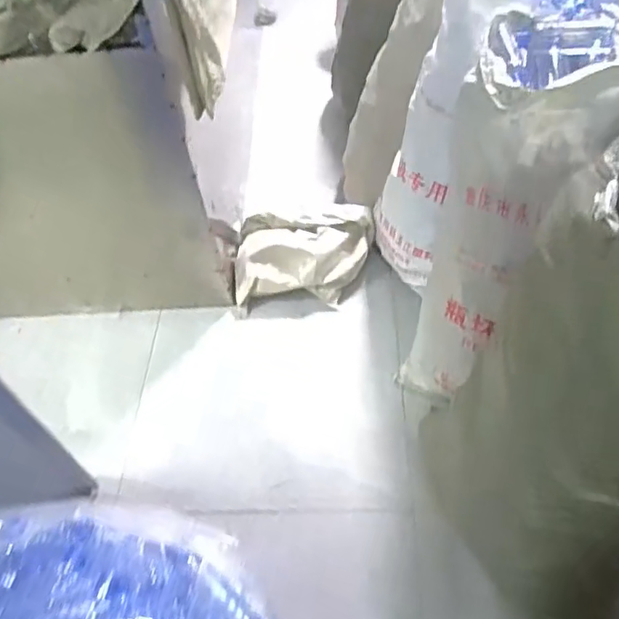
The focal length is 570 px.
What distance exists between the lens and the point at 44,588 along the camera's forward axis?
2.609 ft

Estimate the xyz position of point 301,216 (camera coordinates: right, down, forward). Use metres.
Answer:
(-0.024, -0.289, 1.779)

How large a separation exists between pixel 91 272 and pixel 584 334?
5.859 ft

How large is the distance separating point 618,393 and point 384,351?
2.903 ft

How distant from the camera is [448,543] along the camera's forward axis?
1.348 metres

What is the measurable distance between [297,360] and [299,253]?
338mm

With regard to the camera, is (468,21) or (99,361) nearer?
(468,21)

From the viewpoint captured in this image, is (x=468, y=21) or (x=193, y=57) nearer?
(x=468, y=21)

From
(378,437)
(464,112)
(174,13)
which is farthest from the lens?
(378,437)

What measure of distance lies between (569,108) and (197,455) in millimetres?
1264

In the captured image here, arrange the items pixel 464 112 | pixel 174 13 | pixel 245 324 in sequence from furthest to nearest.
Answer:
1. pixel 245 324
2. pixel 174 13
3. pixel 464 112

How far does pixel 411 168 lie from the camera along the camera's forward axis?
1.546 m

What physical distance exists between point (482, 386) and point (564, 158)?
0.462m

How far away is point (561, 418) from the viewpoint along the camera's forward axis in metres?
0.992

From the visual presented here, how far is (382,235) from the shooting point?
1791 millimetres

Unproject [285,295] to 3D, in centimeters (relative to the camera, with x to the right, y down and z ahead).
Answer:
(-7.9, -4.6, 185.1)

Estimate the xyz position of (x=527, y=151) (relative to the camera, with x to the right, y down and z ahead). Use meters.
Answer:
(0.404, -0.293, 1.057)

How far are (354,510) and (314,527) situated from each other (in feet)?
0.357

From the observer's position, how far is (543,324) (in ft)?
3.037

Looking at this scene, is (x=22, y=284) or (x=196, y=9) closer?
(x=196, y=9)

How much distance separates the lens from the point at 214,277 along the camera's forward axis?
5.975 feet

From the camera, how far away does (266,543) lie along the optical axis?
1.396 m

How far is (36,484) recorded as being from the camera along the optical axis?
3.888 feet
